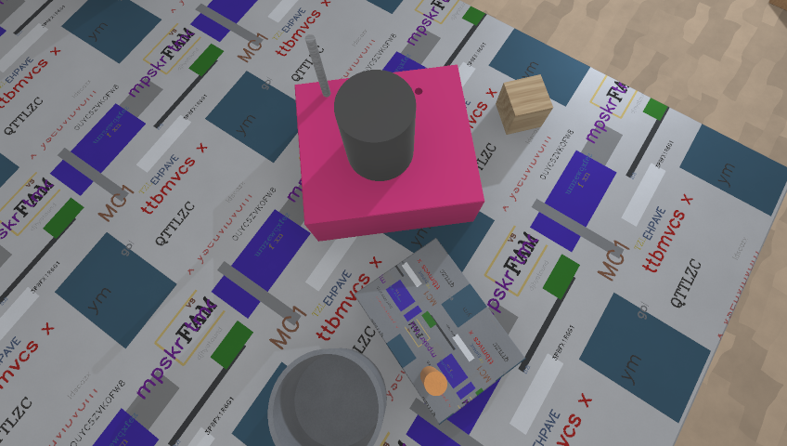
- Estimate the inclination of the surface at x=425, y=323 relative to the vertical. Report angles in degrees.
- About 90 deg
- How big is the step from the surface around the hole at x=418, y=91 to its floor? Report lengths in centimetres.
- About 0.6cm
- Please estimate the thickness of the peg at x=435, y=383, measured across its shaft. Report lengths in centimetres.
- About 1.1cm
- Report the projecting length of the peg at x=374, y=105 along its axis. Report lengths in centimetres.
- About 4.9cm
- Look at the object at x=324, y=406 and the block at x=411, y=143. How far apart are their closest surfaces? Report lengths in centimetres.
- About 6.9cm
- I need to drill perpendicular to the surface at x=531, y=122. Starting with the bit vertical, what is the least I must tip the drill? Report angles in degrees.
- About 90 deg
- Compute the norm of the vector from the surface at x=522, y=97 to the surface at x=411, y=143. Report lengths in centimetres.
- About 10.0cm
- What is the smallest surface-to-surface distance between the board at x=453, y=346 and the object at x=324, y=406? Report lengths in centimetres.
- About 1.3cm
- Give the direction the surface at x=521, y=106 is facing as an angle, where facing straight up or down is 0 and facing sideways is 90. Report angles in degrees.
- About 0 deg
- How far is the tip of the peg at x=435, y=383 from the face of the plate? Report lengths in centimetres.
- About 4.8cm
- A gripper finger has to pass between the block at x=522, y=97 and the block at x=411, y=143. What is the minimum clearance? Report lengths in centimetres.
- About 3.2cm
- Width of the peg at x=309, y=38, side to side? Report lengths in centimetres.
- About 0.5cm
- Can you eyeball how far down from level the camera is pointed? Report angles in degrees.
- About 74 deg
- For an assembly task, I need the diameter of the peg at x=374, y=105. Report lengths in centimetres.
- About 4.0cm
